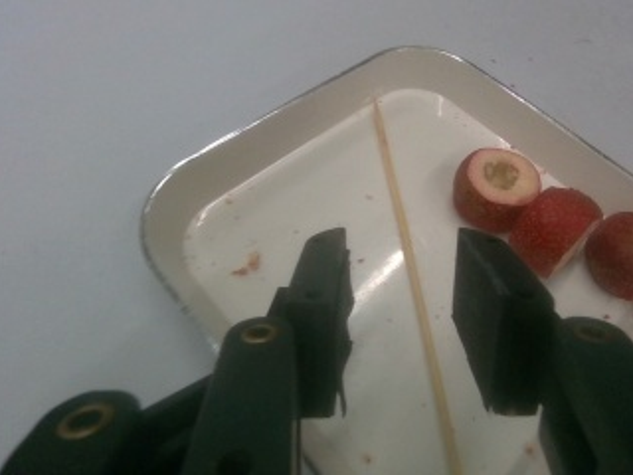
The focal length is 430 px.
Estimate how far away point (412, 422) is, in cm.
12.6
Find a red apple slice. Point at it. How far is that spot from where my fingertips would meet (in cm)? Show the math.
Where the fingertips would meet: pixel (396, 266), depth ≈ 11.4 cm
Red apple slice: pixel (497, 177), depth ≈ 15.2 cm
Ahead = object depth - fingertip depth = 15.2 - 11.4 = 3.8 cm
Right of the fingertips ≈ 3.9 cm
Down from the fingertips ≈ -2.9 cm
Straight-line distance = √(ahead² + right² + down²) = √(3.8² + 3.9² + (-2.9)²) = 6.2 cm
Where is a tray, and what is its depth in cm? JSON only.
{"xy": [285, 181], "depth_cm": 16.5}
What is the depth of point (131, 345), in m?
0.132
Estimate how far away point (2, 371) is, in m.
0.125
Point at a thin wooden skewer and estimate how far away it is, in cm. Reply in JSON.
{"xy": [452, 452], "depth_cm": 12.2}
